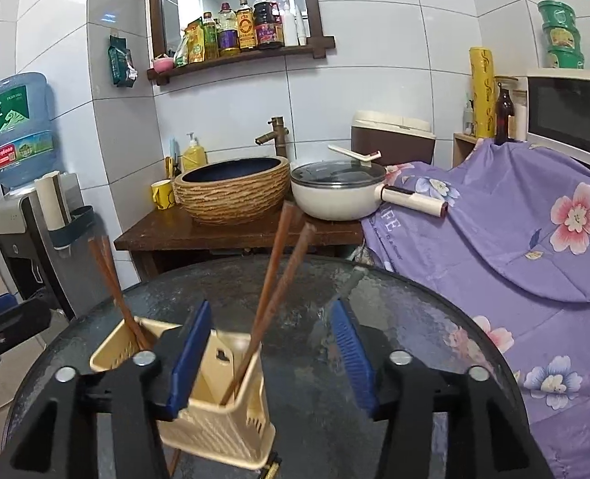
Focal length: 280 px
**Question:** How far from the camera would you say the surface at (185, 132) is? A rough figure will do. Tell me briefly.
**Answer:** From where the picture was taken, the surface at (185, 132) is about 1.10 metres away.

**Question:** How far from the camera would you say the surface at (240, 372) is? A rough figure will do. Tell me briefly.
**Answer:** From where the picture was taken, the surface at (240, 372) is about 0.20 metres away.

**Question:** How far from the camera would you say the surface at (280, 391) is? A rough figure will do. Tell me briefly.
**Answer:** From where the picture was taken, the surface at (280, 391) is about 0.33 metres away.

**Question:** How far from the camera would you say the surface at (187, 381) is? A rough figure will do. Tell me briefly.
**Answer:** From where the picture was taken, the surface at (187, 381) is about 0.08 metres away.

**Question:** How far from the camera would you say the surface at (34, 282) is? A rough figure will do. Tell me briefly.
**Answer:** From where the picture was taken, the surface at (34, 282) is about 0.70 metres away.

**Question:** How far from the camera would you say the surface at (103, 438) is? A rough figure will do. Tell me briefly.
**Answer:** From where the picture was taken, the surface at (103, 438) is about 0.23 metres away.

